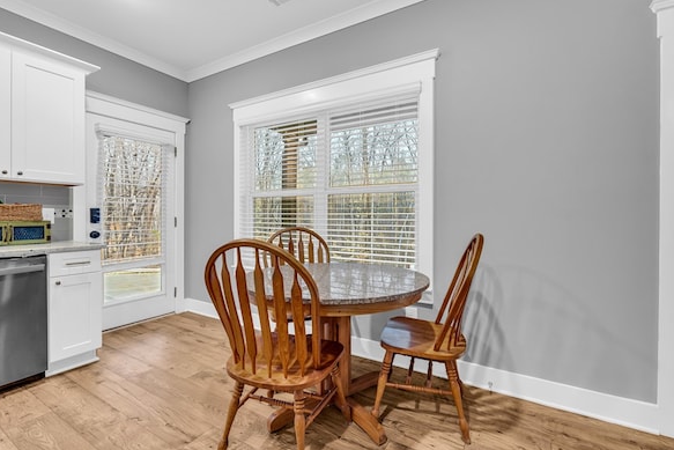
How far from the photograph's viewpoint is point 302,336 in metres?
1.38

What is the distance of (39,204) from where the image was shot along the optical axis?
2.79 m

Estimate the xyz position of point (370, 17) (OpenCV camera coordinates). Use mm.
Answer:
(265, -1633, 2638)

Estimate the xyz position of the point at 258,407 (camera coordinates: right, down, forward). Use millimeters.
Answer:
(-456, 1060, 2003)

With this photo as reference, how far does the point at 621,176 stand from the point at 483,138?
0.76 m

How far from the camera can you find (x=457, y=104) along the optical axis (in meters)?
2.29

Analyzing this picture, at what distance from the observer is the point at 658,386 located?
175 centimetres

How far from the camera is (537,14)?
2.02 m

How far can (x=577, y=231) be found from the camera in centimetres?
194

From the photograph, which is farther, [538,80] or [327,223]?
[327,223]

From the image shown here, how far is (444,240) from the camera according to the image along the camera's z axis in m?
2.38

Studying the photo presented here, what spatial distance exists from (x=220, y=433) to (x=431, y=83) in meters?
2.50

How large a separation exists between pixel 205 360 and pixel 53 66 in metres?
2.52

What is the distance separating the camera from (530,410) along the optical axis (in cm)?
197

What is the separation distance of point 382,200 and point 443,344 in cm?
124

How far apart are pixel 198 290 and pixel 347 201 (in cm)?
212

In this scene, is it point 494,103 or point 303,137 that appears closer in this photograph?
point 494,103

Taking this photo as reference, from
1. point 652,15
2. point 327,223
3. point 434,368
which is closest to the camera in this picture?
point 652,15

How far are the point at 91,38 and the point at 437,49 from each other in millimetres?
3024

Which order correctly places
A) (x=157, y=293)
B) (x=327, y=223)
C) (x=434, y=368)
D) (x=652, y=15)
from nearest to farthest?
(x=652, y=15)
(x=434, y=368)
(x=327, y=223)
(x=157, y=293)

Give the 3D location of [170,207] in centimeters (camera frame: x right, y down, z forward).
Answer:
(-185, -20, 379)

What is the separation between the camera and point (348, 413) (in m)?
1.84

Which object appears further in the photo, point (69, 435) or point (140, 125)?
point (140, 125)
